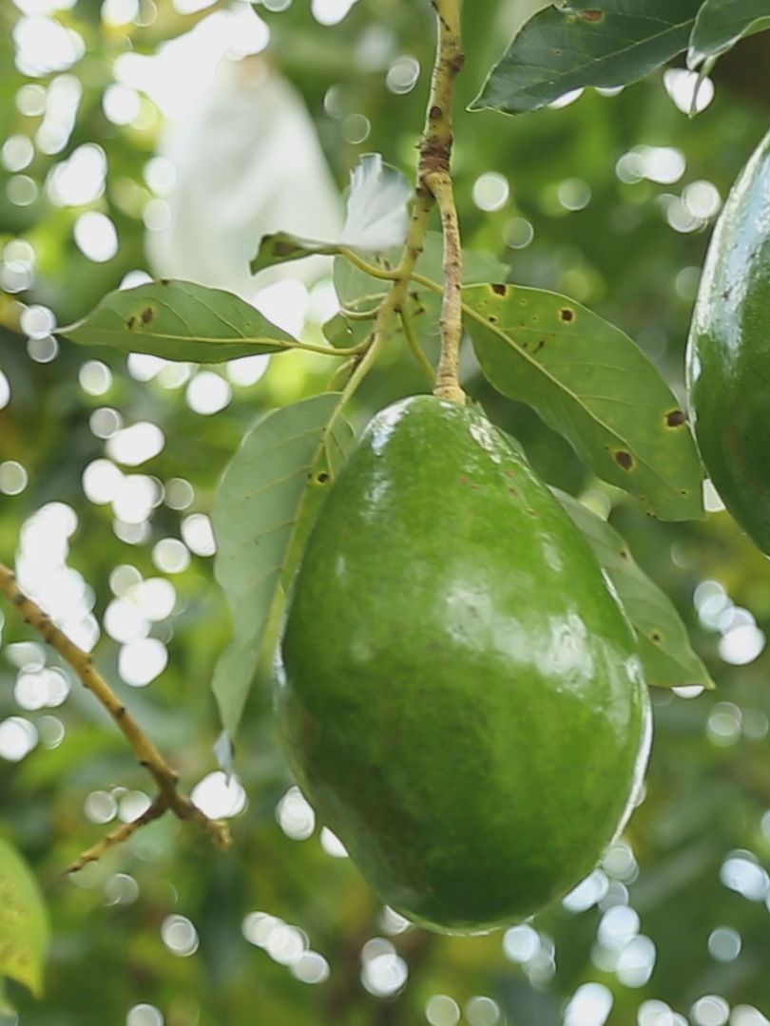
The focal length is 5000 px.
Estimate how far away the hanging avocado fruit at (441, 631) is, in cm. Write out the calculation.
Endpoints: (464, 402), (464, 935)
Actual size ≈ 14.2 cm
Size in the image = 935 - 402 = 533 px
Distance = focal length * actual size / size in the image = 5000 * 14.2 / 533 = 133.2 cm
